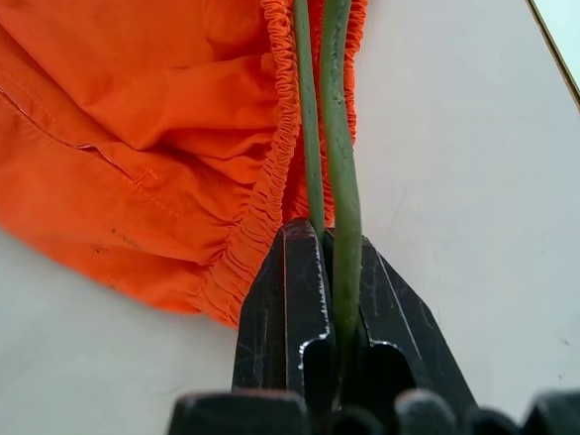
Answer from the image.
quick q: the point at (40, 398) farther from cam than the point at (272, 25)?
Yep
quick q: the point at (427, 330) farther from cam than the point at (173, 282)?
Nope
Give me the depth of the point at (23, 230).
Approx. 134 millimetres
